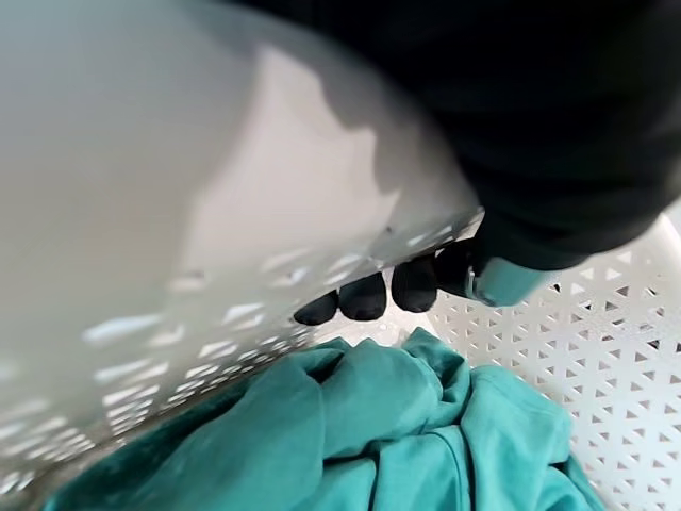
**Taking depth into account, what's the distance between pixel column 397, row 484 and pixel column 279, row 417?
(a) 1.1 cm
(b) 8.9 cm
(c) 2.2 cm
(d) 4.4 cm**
(d)

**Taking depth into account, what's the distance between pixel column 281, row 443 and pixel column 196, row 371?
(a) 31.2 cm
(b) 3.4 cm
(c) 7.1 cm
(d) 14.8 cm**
(b)

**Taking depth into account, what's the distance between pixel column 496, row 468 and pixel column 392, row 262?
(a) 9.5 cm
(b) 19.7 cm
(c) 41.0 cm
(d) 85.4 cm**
(a)

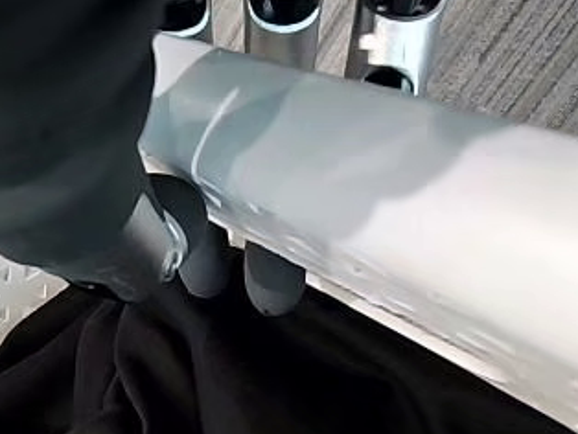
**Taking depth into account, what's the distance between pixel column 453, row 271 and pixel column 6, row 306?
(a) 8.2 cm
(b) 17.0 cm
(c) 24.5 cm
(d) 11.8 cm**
(b)

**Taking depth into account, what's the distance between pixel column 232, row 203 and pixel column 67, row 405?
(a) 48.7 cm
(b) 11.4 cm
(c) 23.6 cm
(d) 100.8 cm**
(b)

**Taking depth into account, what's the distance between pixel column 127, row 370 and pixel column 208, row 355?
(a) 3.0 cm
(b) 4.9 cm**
(a)

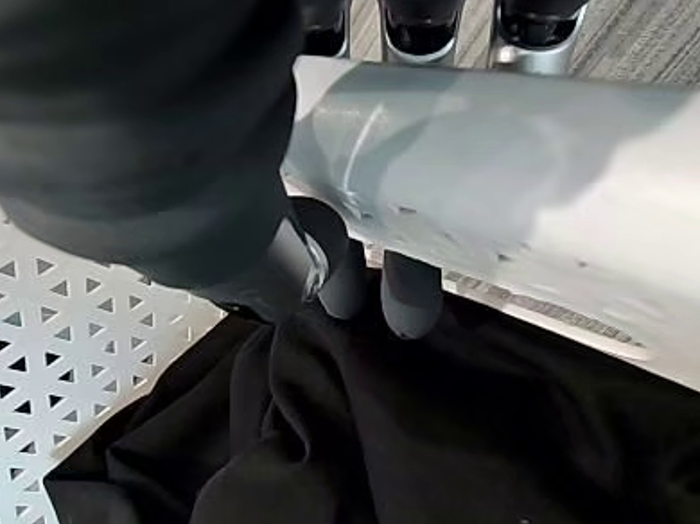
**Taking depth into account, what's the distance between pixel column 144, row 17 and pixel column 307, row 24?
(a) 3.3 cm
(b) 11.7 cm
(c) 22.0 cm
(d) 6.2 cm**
(d)

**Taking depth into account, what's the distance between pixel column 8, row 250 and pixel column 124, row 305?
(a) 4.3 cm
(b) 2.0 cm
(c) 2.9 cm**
(a)

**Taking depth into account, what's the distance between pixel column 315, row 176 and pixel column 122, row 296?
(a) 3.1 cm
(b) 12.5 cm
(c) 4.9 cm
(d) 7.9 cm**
(b)

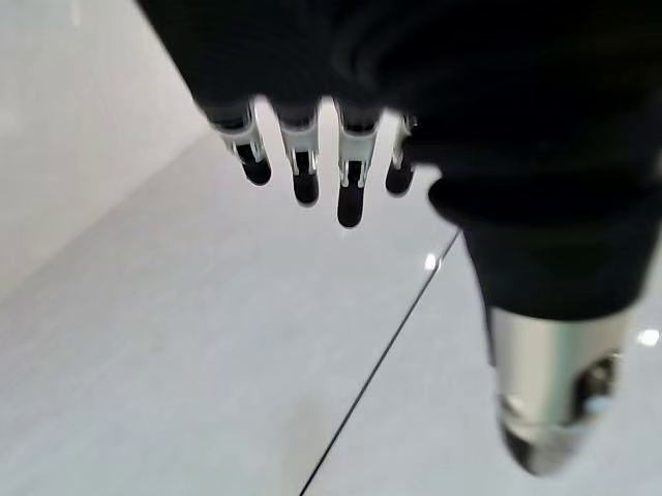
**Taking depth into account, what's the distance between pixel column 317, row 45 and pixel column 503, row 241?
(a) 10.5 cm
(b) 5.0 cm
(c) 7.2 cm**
(c)

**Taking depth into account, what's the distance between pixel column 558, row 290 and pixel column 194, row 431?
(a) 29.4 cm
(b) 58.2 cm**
(b)

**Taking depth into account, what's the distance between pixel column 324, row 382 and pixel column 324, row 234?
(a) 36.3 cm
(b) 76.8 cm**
(a)

